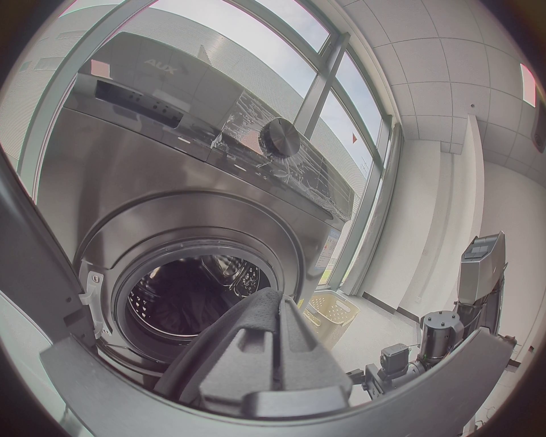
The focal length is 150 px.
Which one is closer up, the spot at pixel 272,102 or the spot at pixel 153,266?
[A] the spot at pixel 153,266 [B] the spot at pixel 272,102
[A] the spot at pixel 153,266
Roughly how far is the spot at pixel 398,273 from the spot at pixel 272,102 in the actual scene?
[A] 45 cm [B] 80 cm [C] 141 cm [D] 251 cm
[D] 251 cm
the camera and the spot at pixel 398,273 more than 400 cm apart?
[A] No [B] Yes
[A] No
